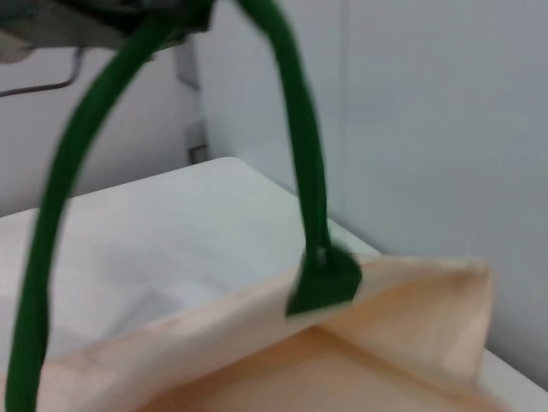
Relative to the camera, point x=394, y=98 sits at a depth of 18.5 inches.
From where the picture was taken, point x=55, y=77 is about 29.1 inches away.
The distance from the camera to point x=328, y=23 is 20.6 inches.
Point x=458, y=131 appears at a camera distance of 16.4 inches.
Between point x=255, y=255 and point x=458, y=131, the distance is 10.2 inches.
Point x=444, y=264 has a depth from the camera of 18.3 inches.
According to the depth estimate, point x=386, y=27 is 17.8 inches from the camera.
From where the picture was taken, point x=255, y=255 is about 22.8 inches away.
